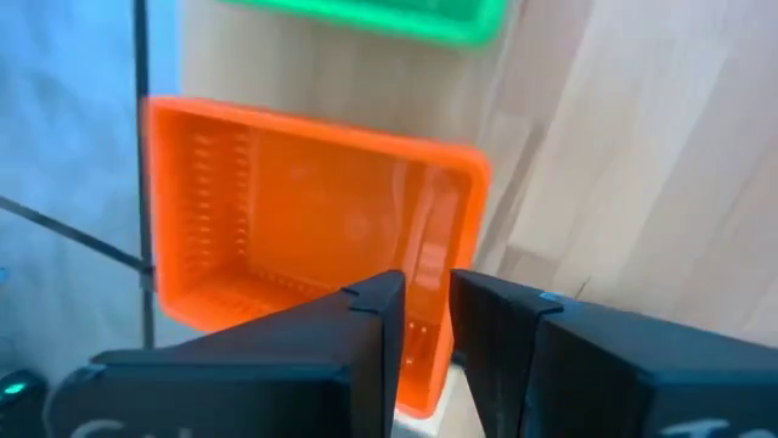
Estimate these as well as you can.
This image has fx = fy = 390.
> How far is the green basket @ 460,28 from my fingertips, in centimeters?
8.2 centimeters.
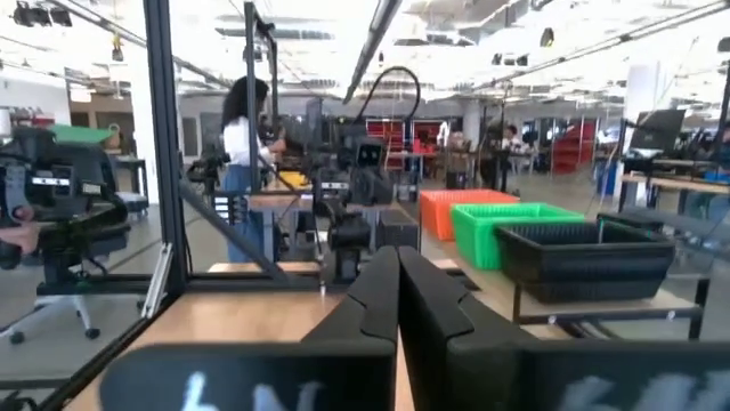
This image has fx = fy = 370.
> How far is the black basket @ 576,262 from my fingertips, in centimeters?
32.6 centimeters.
